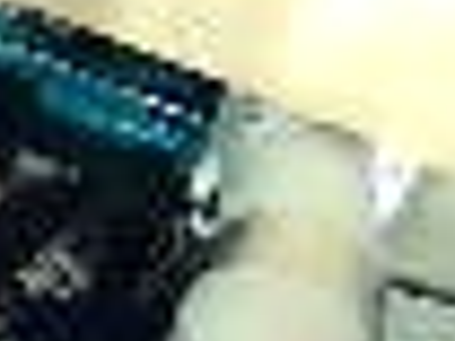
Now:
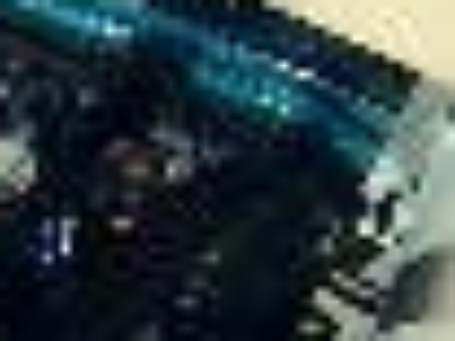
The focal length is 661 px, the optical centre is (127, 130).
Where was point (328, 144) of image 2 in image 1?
[160, 157]
